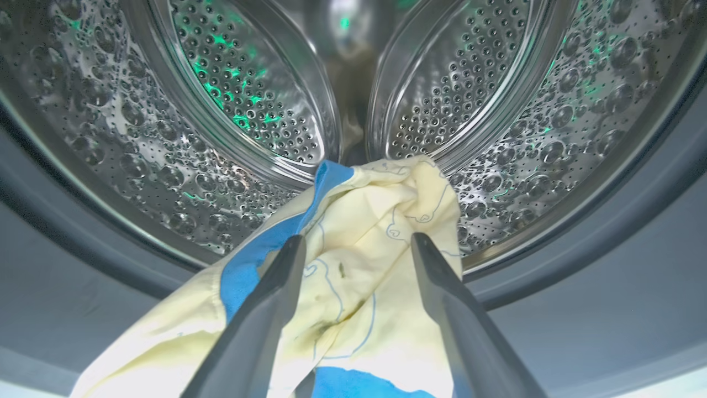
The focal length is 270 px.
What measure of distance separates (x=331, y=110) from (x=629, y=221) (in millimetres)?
343

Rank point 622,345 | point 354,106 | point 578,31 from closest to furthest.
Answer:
1. point 622,345
2. point 578,31
3. point 354,106

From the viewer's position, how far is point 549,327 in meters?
0.138

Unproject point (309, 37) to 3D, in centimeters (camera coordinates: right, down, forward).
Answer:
(-5.5, -19.2, 33.7)

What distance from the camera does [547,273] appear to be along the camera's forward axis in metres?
0.158

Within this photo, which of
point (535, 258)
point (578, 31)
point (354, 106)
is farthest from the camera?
point (354, 106)

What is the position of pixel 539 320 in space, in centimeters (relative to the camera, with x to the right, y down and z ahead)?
(10.2, 7.1, 14.5)

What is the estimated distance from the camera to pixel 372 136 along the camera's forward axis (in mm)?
421

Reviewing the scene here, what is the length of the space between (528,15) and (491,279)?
317 millimetres

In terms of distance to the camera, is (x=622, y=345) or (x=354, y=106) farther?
(x=354, y=106)

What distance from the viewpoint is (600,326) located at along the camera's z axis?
0.398 ft

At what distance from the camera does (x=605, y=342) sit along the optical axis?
116 millimetres

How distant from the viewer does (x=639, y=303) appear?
0.114 meters

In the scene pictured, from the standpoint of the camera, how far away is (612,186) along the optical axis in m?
0.145

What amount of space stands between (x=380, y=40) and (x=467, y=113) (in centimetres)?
16.1

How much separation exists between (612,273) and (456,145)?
1.008 ft

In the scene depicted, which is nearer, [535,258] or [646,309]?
[646,309]

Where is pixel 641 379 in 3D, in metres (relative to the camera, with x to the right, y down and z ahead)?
(0.114, 0.075, 0.098)

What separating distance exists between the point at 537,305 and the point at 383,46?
1.035ft

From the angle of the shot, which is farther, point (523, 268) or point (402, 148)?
point (402, 148)

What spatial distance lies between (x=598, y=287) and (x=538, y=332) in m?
0.038

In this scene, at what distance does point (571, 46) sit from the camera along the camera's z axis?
27.6cm

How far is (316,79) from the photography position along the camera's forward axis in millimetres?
371
